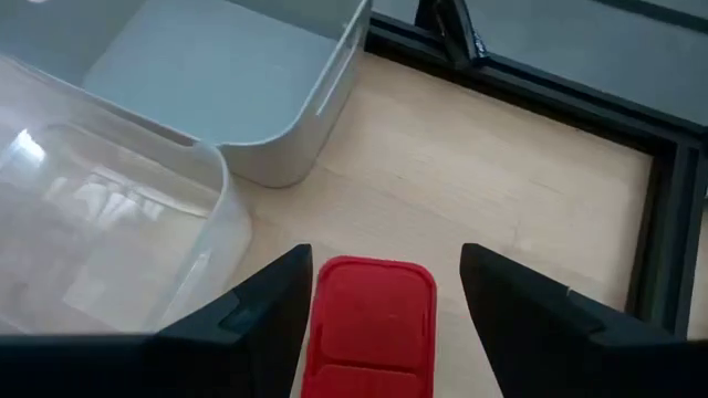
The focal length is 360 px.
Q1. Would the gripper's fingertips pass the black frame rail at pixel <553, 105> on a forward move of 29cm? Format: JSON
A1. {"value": true}

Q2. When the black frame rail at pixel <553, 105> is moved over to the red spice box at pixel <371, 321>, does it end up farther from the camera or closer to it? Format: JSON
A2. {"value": "closer"}

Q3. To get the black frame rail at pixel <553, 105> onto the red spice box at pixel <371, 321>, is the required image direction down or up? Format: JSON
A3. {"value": "down"}

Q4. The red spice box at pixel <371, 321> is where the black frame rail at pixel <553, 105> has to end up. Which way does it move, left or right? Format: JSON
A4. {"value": "left"}

